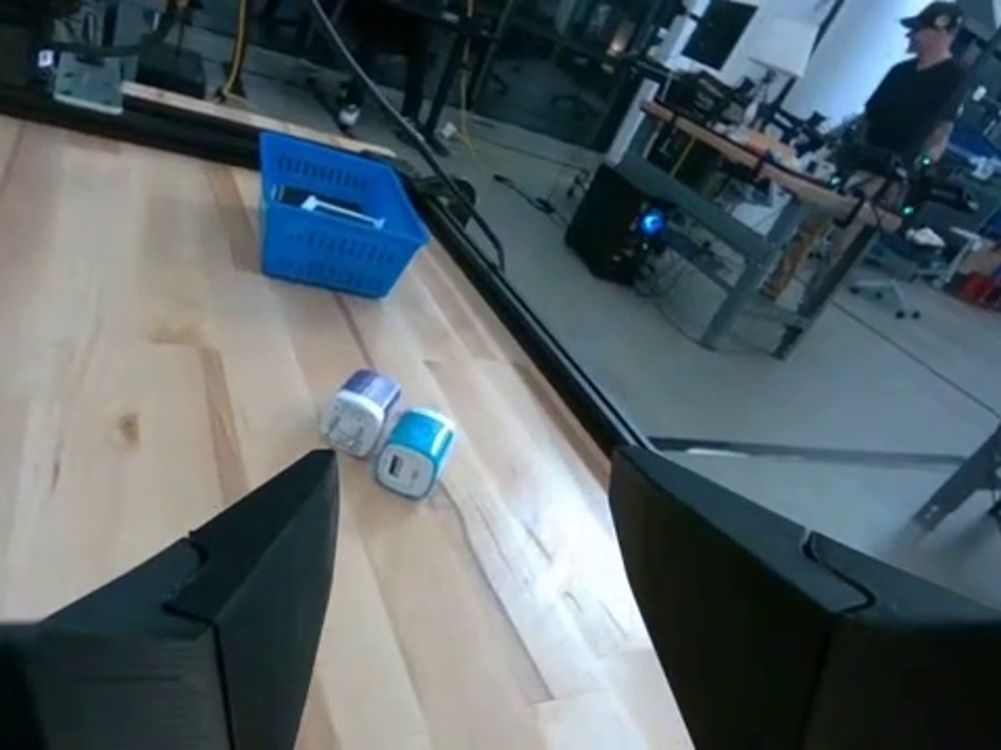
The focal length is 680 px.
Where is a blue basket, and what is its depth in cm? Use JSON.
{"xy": [326, 251], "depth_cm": 46.1}
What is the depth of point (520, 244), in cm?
346.9
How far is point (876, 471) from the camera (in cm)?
271.0
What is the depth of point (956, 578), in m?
2.217
